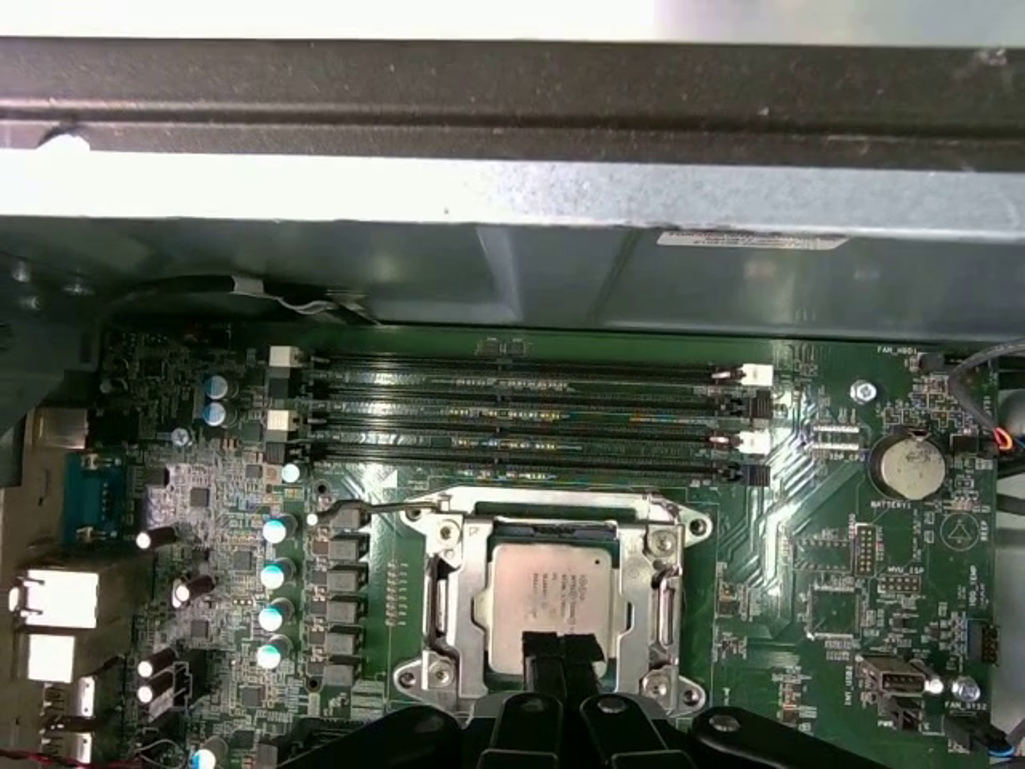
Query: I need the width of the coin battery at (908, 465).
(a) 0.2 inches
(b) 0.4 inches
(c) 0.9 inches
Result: (c) 0.9 inches
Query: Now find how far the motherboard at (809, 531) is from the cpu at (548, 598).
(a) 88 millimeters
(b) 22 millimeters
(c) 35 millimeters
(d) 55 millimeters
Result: (a) 88 millimeters
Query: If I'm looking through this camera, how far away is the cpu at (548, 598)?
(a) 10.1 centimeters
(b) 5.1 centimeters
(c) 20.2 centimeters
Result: (c) 20.2 centimeters
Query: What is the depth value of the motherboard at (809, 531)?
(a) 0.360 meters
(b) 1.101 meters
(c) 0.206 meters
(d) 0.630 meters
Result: (c) 0.206 meters
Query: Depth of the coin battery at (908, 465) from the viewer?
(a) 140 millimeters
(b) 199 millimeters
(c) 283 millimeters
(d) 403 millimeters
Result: (b) 199 millimeters
